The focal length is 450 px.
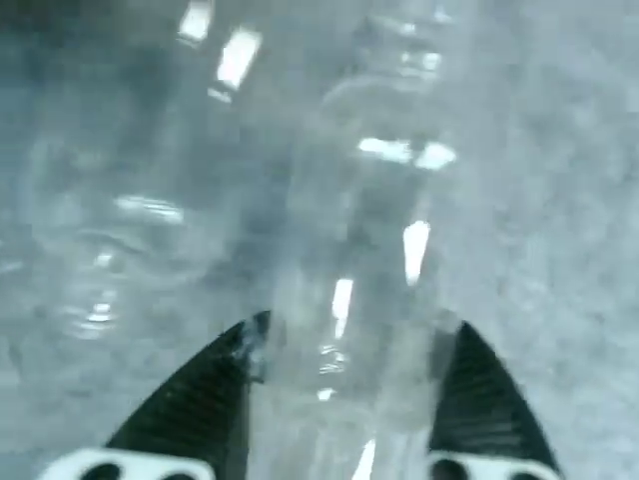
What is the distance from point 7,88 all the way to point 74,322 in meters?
0.065

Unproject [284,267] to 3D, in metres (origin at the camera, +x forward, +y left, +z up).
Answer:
(0.123, 0.013, -0.007)

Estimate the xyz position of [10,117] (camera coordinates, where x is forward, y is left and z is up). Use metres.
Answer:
(0.111, 0.079, 0.030)

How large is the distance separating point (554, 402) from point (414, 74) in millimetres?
105

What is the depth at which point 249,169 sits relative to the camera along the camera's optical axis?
114 millimetres

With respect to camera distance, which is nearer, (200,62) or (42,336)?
(200,62)

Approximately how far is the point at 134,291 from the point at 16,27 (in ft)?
0.231

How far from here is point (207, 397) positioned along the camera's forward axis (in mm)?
92

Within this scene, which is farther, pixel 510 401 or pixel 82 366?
pixel 82 366

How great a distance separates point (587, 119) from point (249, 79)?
0.267 ft

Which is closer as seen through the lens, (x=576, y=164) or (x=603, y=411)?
(x=576, y=164)

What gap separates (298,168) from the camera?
11.4cm

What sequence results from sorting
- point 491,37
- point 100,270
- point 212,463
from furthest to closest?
1. point 100,270
2. point 491,37
3. point 212,463

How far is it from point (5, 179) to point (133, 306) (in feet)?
0.151

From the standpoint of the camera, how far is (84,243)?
4.82 inches

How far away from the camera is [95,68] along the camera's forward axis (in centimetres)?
10.7

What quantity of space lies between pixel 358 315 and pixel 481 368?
34 mm

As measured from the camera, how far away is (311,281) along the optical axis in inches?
4.90

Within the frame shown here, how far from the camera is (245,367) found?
0.337 ft

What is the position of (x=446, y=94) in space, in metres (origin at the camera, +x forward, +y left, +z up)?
(0.107, -0.027, 0.035)

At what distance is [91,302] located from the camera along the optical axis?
0.422 ft

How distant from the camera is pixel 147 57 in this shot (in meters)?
0.106

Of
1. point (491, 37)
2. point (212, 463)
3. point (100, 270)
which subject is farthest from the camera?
point (100, 270)
